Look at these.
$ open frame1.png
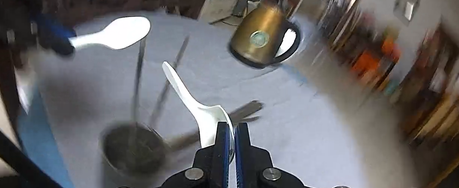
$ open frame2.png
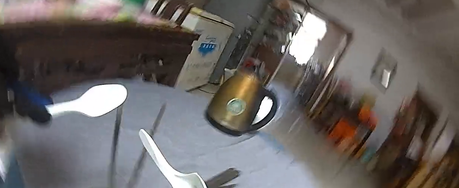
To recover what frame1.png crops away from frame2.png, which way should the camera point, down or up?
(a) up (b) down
(a)
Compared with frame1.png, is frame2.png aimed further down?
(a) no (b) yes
(a)
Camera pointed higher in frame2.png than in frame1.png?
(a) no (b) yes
(b)
